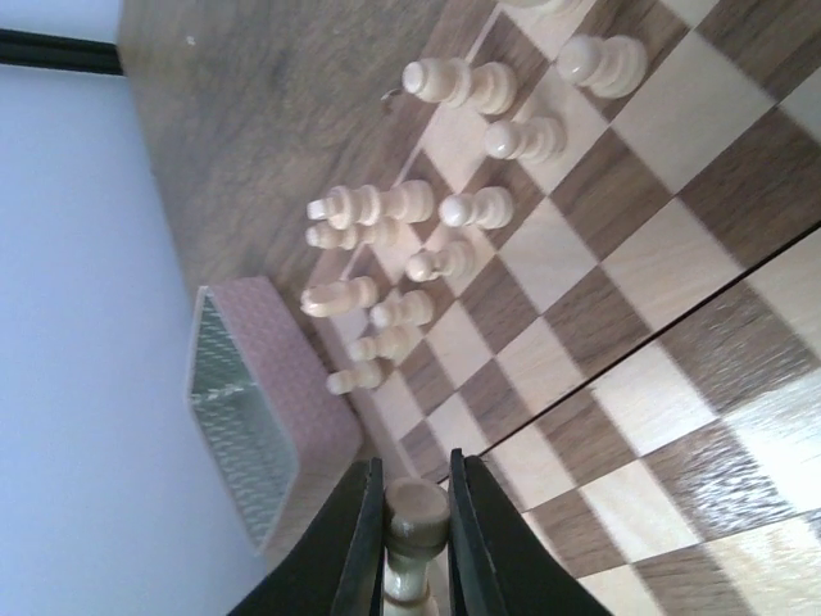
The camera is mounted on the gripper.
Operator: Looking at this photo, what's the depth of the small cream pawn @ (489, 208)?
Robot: ~7.1 inches
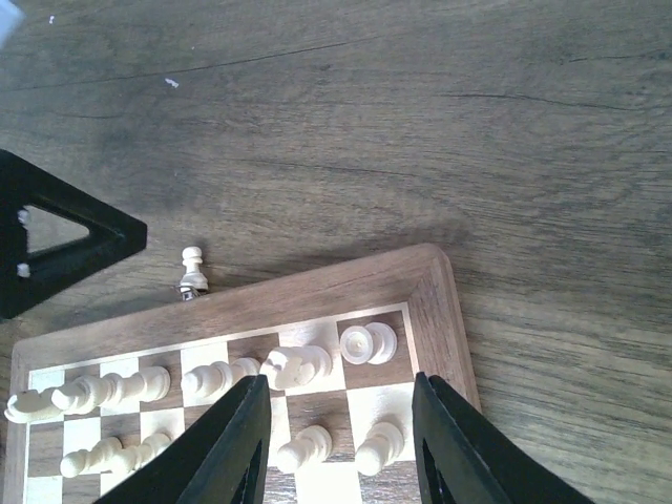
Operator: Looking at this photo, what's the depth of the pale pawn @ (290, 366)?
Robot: ~6.2 inches
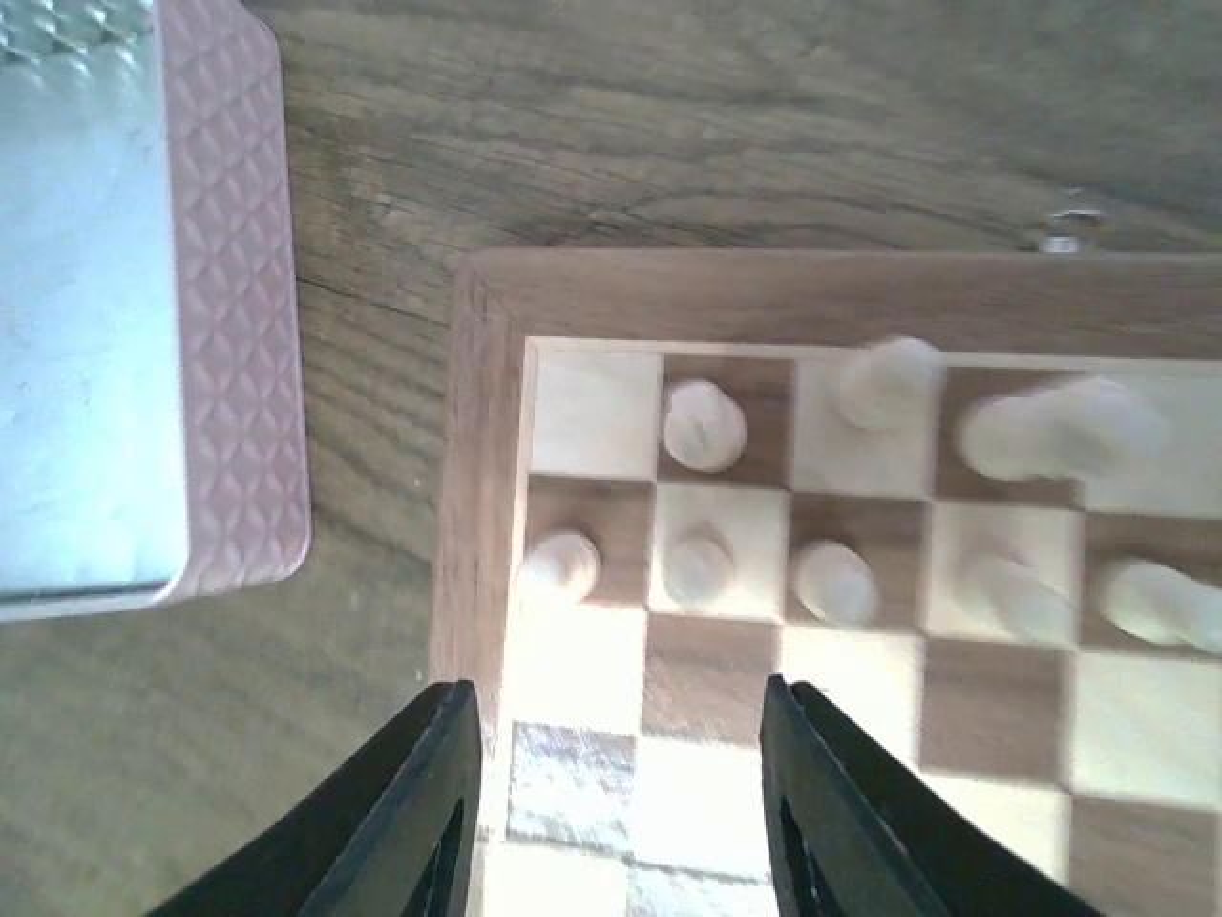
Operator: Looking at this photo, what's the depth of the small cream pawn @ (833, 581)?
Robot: ~5.6 inches
